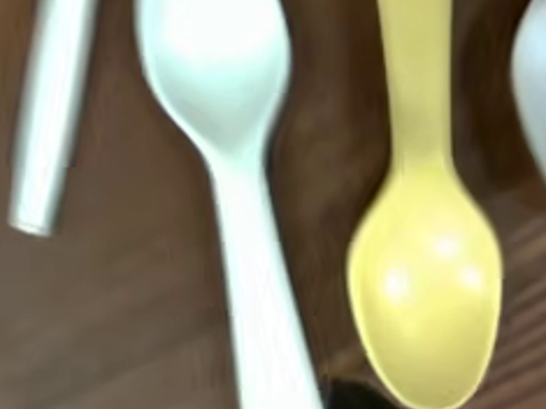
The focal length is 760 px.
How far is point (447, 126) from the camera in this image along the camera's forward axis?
176 mm

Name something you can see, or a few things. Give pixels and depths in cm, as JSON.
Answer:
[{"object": "white spoon", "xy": [233, 163], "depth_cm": 18.0}, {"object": "yellow spoon", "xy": [419, 70], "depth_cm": 17.2}]

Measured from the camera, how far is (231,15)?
0.564ft

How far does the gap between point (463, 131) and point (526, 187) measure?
0.019 m

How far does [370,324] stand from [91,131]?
7.9 centimetres

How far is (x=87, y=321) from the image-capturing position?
0.195 metres

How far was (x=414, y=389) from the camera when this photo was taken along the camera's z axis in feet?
0.608

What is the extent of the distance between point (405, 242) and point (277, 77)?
46 millimetres

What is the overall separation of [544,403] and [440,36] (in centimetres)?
9.1

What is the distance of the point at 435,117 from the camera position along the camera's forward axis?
174 millimetres

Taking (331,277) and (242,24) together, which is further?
(331,277)

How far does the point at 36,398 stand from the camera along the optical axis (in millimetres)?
200

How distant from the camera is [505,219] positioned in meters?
0.190

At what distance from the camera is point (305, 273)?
0.632 feet

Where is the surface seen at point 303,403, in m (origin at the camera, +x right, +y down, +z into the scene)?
(0.006, 0.048, 0.197)

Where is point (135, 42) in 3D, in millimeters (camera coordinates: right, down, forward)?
(-33, -39, 180)
